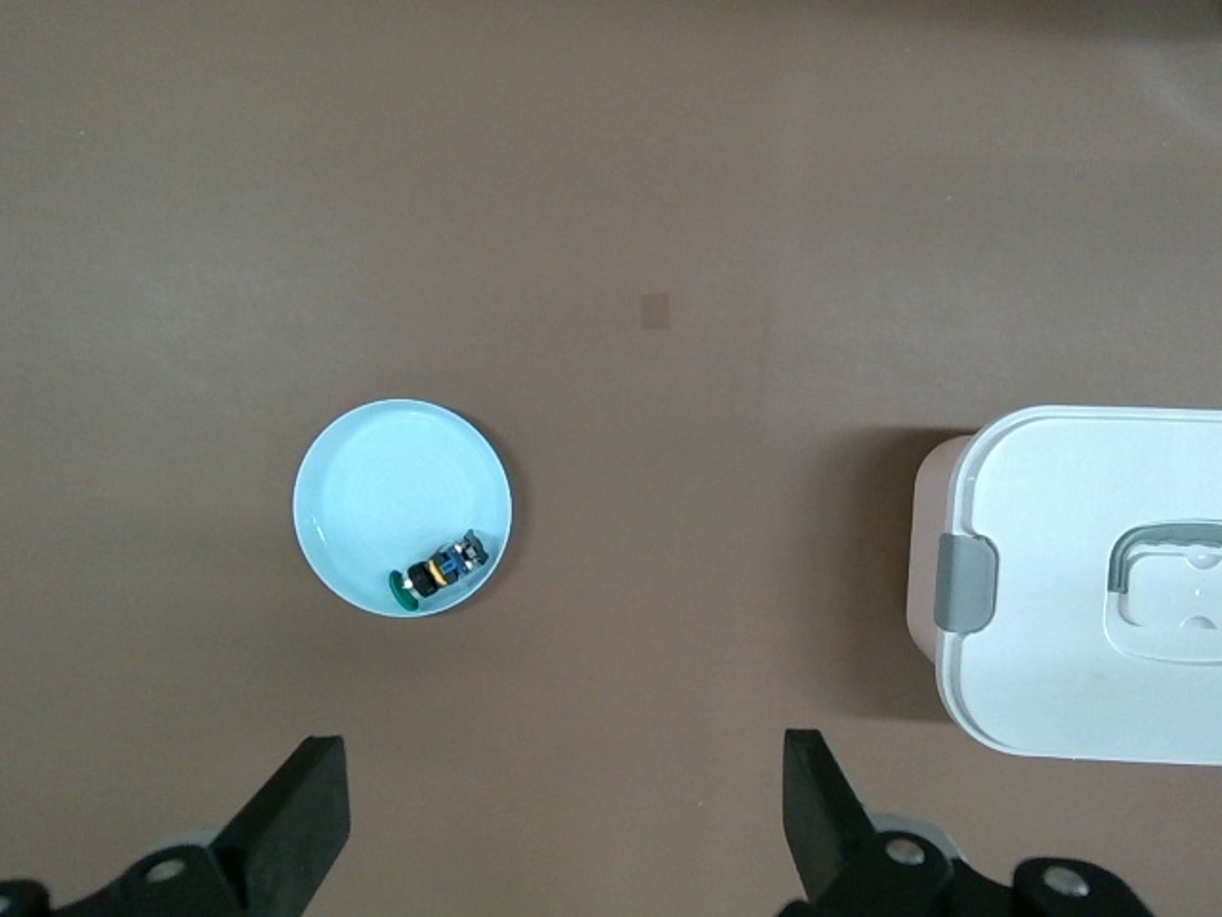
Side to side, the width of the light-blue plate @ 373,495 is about 18.7 cm.
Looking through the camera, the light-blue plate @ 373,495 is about 63.5 cm away.
